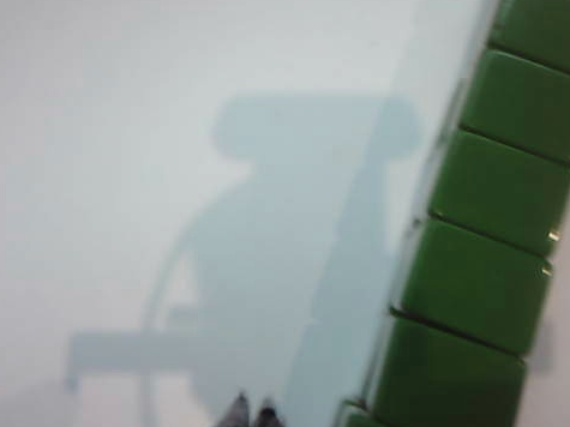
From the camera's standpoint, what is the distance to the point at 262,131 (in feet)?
0.782

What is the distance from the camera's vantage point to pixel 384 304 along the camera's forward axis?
22.2cm

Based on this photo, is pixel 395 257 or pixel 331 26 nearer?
pixel 395 257

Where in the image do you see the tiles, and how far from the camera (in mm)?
(504, 191), 184 mm

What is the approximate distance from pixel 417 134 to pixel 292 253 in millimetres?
76

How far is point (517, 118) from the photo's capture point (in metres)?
0.189

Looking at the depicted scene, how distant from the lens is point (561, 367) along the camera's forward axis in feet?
0.707

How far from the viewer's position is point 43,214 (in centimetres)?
23.4

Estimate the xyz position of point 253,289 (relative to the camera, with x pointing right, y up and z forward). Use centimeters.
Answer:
(-1.3, -3.1, 22.5)

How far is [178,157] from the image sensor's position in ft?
0.778

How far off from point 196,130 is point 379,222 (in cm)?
8.9

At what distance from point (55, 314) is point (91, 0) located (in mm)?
141

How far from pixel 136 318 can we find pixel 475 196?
141 millimetres

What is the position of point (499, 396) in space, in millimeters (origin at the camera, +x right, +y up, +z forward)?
(68, -58, 172)

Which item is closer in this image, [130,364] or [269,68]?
[130,364]

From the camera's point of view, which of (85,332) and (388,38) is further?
(388,38)

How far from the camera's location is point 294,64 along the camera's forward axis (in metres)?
0.244

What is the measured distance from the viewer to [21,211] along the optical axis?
0.235 meters
